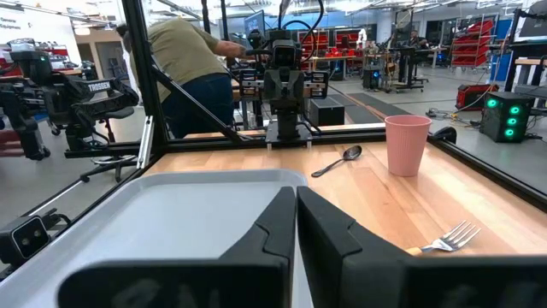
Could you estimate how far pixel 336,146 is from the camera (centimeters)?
74.1cm

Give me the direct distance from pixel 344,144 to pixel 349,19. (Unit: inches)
210.0in

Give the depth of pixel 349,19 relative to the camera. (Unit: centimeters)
526.7cm

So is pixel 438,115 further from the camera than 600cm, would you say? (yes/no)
No

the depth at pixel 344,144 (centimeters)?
75.7cm

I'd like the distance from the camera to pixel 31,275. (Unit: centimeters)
32.8cm

